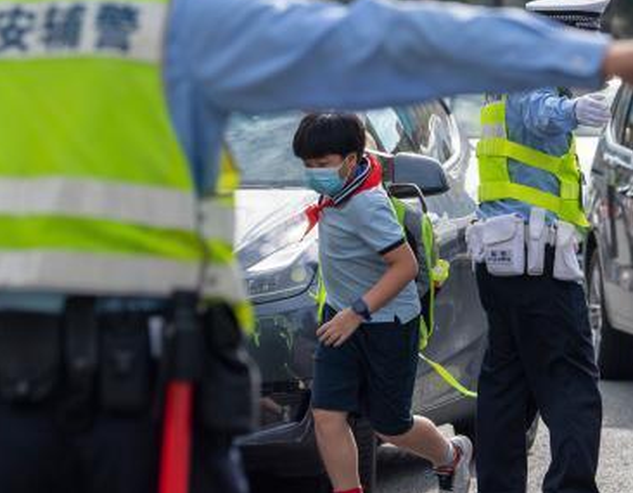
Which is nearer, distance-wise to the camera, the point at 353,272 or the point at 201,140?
the point at 201,140

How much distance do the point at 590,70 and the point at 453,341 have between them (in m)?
6.39

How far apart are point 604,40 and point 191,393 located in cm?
76

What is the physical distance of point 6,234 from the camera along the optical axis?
3.84 m

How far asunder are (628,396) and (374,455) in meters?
4.35

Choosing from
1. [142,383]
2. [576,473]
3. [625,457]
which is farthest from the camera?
[625,457]

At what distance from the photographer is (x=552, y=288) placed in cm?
875

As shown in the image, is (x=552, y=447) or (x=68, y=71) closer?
(x=68, y=71)

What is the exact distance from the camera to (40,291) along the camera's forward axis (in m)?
3.83

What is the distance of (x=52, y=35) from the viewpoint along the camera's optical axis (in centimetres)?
387

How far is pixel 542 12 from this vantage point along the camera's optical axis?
8832 mm

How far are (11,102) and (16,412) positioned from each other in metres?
0.43

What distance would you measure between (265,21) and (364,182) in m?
4.85

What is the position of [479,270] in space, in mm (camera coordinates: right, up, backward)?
(530, -79, -8930)

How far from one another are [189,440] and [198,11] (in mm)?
598

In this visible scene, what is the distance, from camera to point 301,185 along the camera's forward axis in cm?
978

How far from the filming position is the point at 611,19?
227ft

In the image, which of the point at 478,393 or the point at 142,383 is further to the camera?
the point at 478,393

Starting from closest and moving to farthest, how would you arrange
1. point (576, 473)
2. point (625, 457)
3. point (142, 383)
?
point (142, 383), point (576, 473), point (625, 457)

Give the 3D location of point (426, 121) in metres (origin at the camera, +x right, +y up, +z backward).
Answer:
(0.43, 0.49, -10.79)

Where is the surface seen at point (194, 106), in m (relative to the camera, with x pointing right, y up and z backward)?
(-0.17, 0.20, -3.86)

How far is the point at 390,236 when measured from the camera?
28.2 ft

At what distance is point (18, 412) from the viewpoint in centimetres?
382
